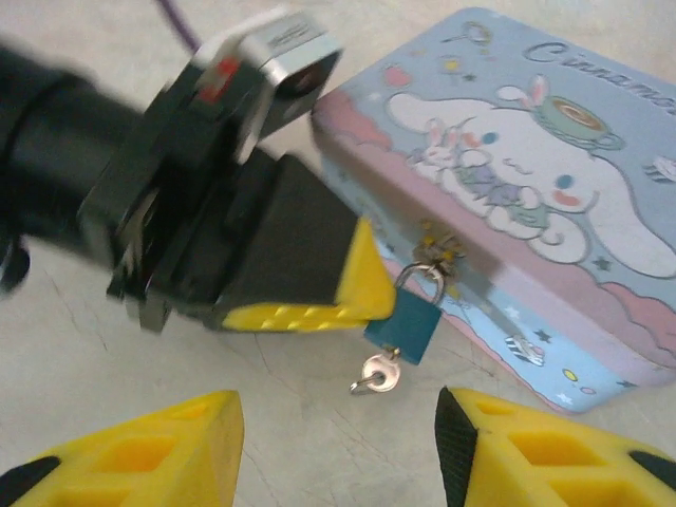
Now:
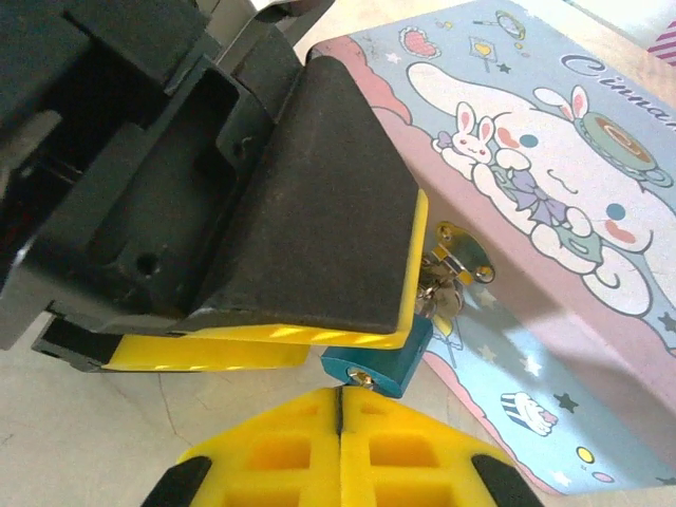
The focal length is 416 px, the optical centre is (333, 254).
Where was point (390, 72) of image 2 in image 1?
[373, 109]
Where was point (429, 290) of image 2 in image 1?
[430, 268]
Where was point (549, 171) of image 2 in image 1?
[506, 160]
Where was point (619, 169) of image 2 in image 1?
[571, 143]
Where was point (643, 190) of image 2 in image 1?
[593, 157]
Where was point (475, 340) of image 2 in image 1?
[475, 300]
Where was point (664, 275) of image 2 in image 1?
[603, 226]
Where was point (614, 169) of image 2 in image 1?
[566, 145]
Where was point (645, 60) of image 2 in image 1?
out of view
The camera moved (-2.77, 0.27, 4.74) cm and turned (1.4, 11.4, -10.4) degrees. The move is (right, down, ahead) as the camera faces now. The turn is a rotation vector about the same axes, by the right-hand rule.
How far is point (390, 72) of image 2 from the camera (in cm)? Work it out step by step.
Same point in image 1: (373, 109)
Lens distortion: small
Without the rotation = (373, 109) rotated by (-1.4, -11.4, 10.4) degrees = (315, 123)
Shift in x = 315 − 390 = -75 px
Pixels from centre = 315 − 333 = -18 px
Depth = (focal length × move right − pixels from centre × move ahead) / shift = (416 × (-2.77) − (-18) × 4.74) / (-75) = (-1152.32 − (-85.32)) / (-75) = -1067 / (-75) = 14.2 cm
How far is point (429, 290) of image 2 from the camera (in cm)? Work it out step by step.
Same point in image 1: (430, 268)
Lens distortion: small
Without the rotation = (430, 268) rotated by (-1.4, -11.4, 10.4) degrees = (341, 287)
Shift in x = 341 − 429 = -88 px
Pixels from centre = 341 − 333 = 8 px
Depth = (focal length × move right − pixels from centre × move ahead) / shift = (416 × (-2.77) − 8 × 4.74) / (-88) = (-1152.32 − 37.92) / (-88) = -1190.24 / (-88) = 13.5 cm
